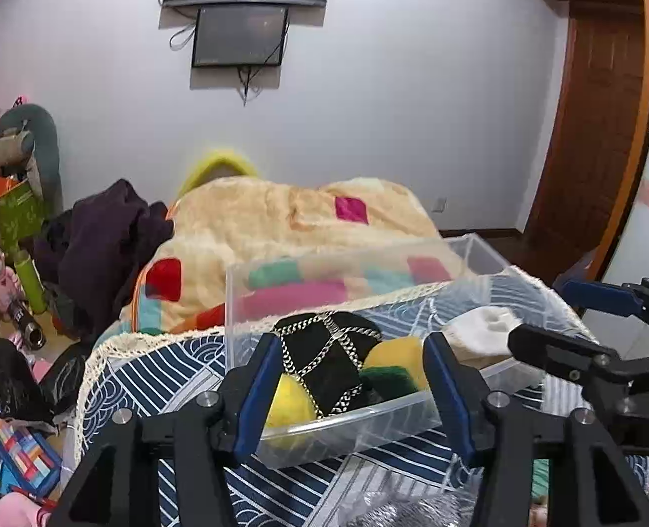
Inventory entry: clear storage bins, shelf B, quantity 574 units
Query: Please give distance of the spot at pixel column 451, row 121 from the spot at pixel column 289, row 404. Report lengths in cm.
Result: 179.8 cm
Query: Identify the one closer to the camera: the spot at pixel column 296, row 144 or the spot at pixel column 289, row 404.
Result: the spot at pixel column 289, row 404
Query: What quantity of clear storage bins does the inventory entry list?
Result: The entry lists 574 units of clear storage bins.
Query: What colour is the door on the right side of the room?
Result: Dark reddish brown
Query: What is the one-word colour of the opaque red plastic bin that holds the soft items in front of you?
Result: Clear
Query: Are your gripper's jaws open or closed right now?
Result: They are open
